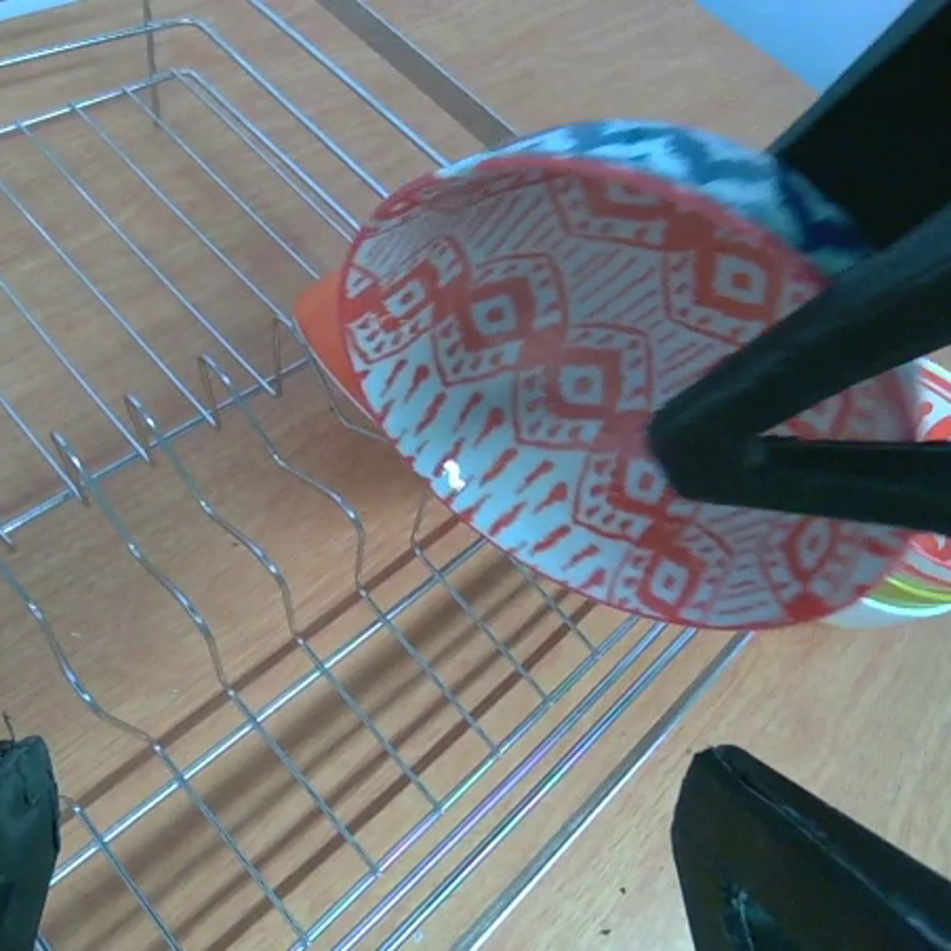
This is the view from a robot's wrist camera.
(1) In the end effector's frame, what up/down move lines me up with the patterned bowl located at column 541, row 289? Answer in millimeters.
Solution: Up by 36 millimeters
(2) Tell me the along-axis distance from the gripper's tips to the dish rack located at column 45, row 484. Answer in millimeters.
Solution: 228 millimeters
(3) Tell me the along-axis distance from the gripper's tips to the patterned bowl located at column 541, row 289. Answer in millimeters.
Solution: 105 millimeters
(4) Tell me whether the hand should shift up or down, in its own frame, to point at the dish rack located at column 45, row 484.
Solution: Down
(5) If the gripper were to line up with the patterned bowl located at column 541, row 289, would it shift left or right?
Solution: Right
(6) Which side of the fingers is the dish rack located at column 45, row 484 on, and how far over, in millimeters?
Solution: Left by 131 millimeters
